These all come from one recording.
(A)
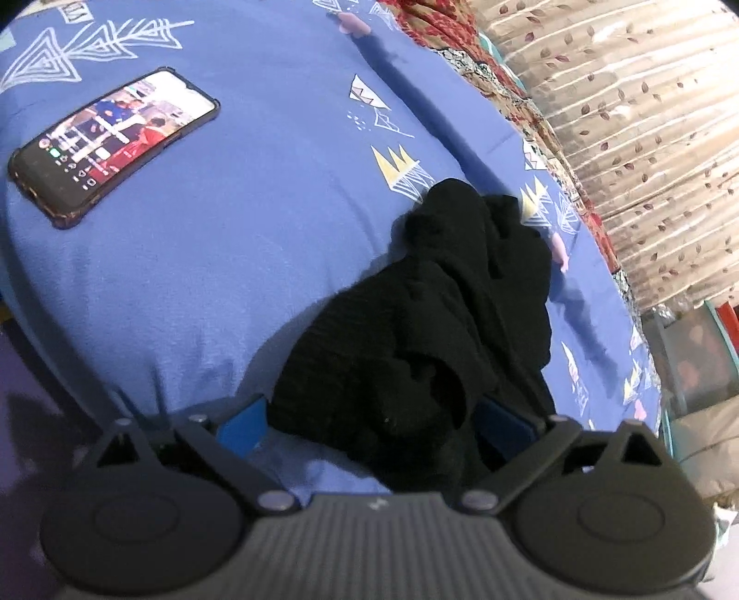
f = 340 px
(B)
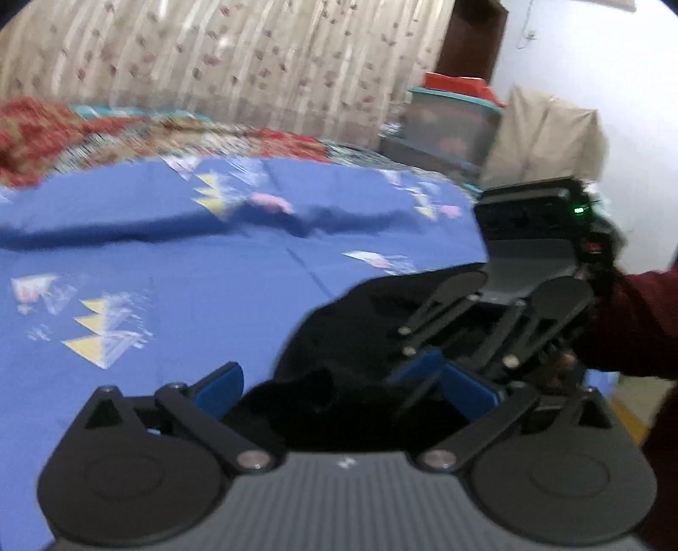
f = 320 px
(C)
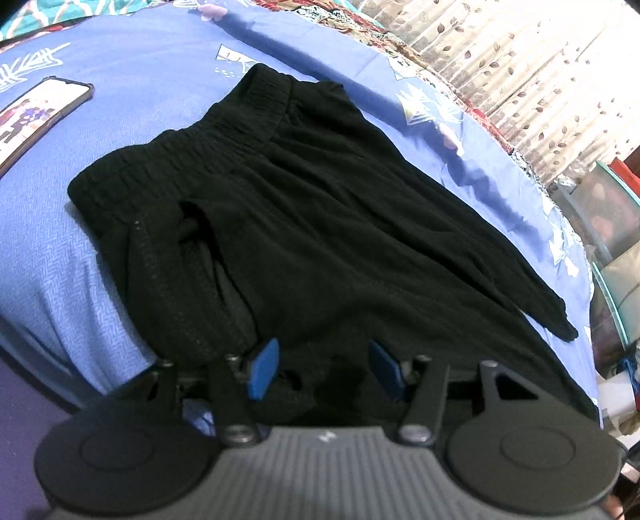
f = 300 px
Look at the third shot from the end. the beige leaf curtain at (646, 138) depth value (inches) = 36.1
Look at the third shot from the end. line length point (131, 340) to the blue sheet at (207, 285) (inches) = 2.1
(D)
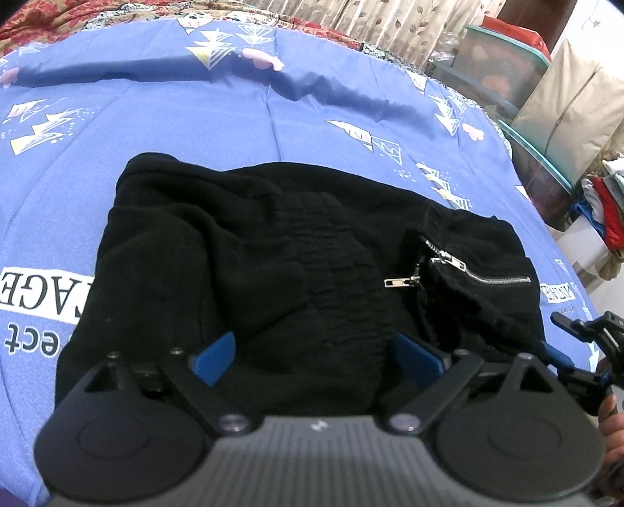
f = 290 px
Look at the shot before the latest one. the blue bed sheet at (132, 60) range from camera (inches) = 9.0
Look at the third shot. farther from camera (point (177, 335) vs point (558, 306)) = point (558, 306)
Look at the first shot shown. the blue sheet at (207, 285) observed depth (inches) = 6.9
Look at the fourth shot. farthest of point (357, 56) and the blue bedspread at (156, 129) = point (357, 56)
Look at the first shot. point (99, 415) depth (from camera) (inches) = 4.6
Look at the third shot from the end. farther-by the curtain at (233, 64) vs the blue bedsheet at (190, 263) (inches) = 21.7
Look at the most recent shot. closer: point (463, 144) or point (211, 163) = point (211, 163)
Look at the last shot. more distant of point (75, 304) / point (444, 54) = point (444, 54)
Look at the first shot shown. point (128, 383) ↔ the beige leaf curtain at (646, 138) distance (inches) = 63.8
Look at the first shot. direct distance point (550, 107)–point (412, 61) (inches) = 34.6
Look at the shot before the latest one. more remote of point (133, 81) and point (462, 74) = point (462, 74)
